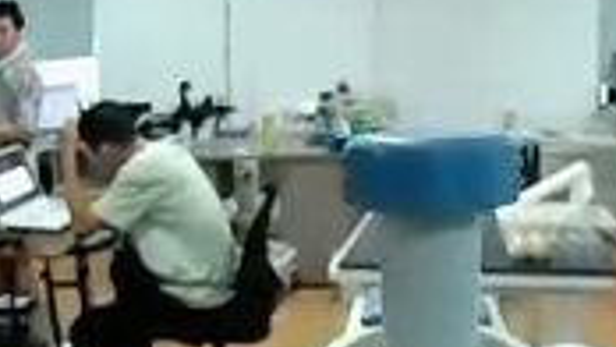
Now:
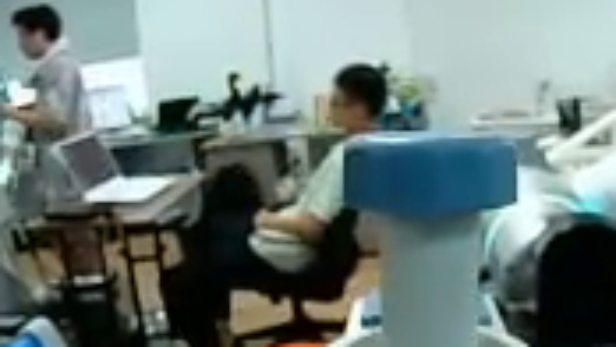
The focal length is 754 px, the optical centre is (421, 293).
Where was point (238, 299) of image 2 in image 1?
[157, 338]
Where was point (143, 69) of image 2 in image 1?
[97, 69]
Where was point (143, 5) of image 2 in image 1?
[101, 2]
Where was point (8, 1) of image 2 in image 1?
out of view
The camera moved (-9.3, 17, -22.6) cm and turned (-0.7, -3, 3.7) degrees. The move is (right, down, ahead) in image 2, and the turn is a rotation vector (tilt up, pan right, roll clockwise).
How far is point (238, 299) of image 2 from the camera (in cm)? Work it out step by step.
Match in image 1: (157, 338)
Lens distortion: too large to triangulate
Estimated depth ≈ 362.4 cm
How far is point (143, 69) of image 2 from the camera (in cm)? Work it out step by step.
Match in image 1: (97, 69)
Lens distortion: too large to triangulate
Estimated depth ≈ 549.9 cm
